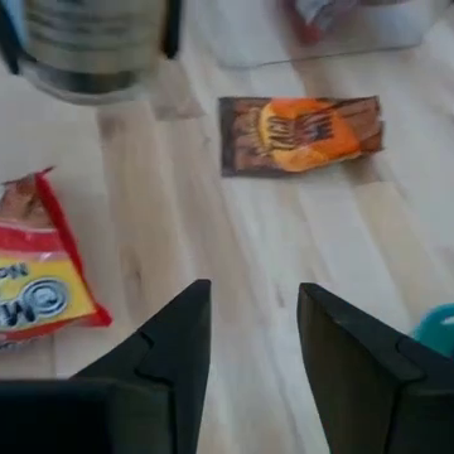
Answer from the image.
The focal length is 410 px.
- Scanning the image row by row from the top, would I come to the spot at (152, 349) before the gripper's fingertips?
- No.
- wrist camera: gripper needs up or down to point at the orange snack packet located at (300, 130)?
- That's a move up.
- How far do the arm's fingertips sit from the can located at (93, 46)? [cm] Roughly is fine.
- It's 10cm.
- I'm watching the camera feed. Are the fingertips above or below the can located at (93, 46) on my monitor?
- The fingertips appear below the can located at (93, 46) in the picture.
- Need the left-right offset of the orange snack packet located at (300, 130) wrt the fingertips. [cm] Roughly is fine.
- 5cm right, roughly.
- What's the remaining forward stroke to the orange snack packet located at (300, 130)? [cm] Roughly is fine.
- Approximately 23cm.
